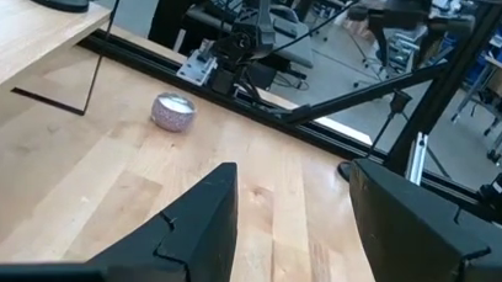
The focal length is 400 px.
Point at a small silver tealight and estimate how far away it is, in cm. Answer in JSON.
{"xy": [172, 113], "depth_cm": 56.2}
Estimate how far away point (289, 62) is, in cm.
105.4
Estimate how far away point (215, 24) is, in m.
1.018
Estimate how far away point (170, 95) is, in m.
0.598
